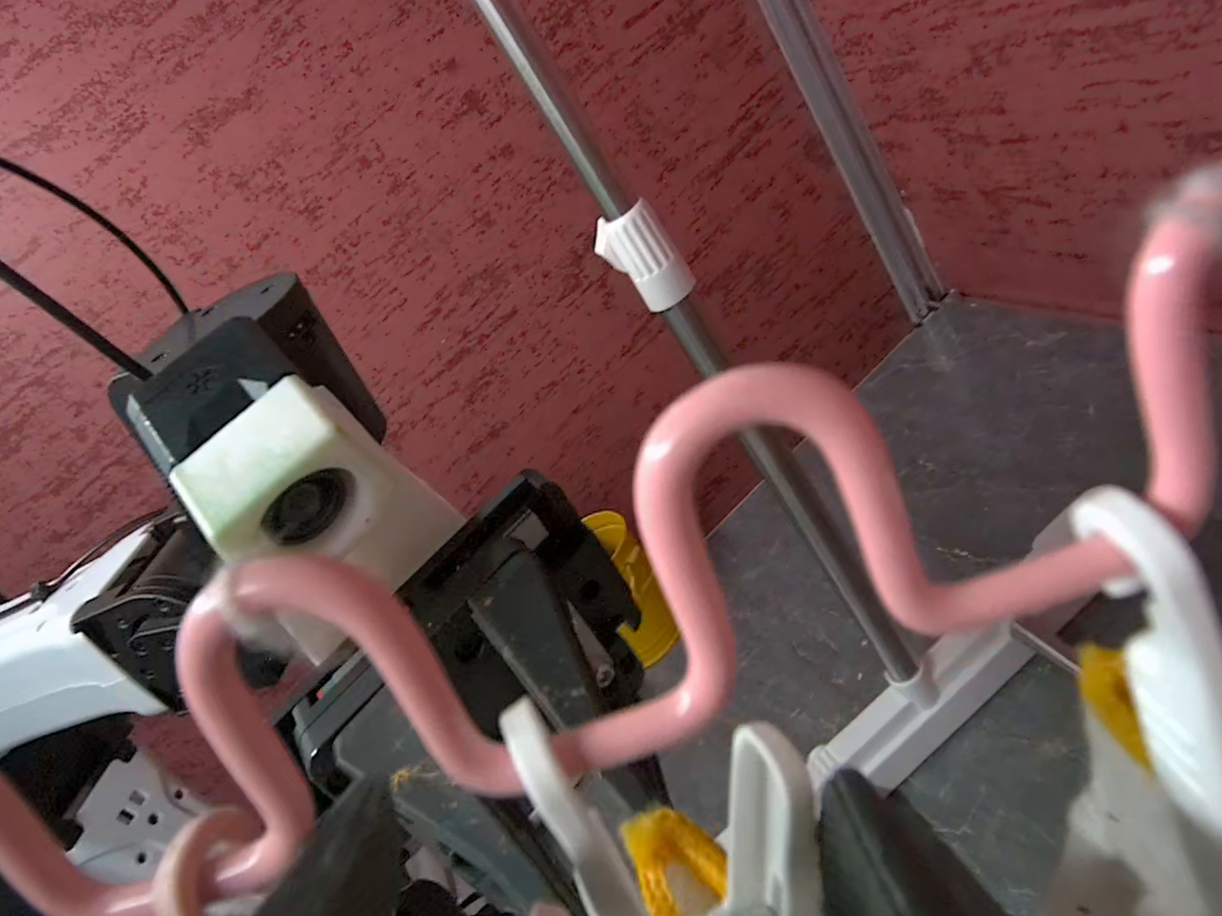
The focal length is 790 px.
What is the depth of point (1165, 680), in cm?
8.5
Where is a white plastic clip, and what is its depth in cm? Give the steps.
Location: (634, 246)
Endpoints: (616, 219), (671, 306)
Size in pixels = √((671 - 616)² + (306 - 219)²) = 103 px
Actual size ≈ 5.0 cm
Depth = focal length · actual size / size in pixels = 790 · 5.0 / 103 = 38.3 cm
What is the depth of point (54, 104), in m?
0.624
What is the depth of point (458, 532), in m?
0.240
